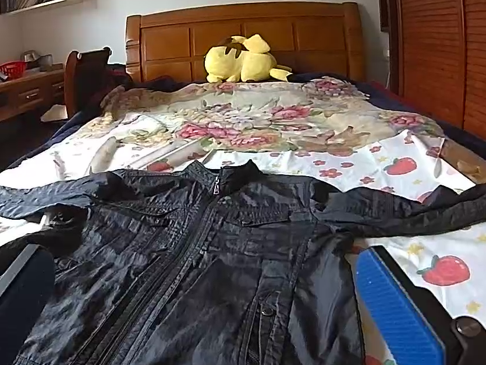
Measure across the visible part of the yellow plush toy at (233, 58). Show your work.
True size ≈ 36.2 cm
Edge pixels: (205, 59), (273, 57)
Apparent size = √((273 - 205)² + (59 - 57)²) = 68 px
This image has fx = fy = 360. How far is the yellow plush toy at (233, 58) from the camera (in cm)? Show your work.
Depth = focal length × true size / apparent size = 360 × 36.2 / 68 = 191.6 cm
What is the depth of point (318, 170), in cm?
82.7
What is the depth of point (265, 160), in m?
0.94
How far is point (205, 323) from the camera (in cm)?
37.0
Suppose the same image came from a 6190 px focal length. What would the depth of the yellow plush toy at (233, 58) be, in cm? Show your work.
Depth = focal length × true size / apparent size = 6190 × 36.2 / 68 = 3295.3 cm
